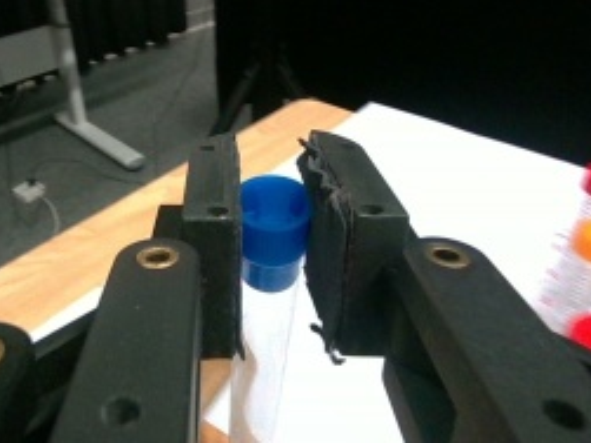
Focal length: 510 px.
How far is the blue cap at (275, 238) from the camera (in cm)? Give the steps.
Real span: about 2.0 cm
Edges: (275, 177), (275, 291)
Span in pixels = 291 - 177 = 114 px
Distance = focal length * real span / span in pixels = 510 * 2.0 / 114 = 8.9 cm
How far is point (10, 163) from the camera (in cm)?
167.8
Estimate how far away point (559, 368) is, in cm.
5.0
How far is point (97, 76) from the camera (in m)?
2.286
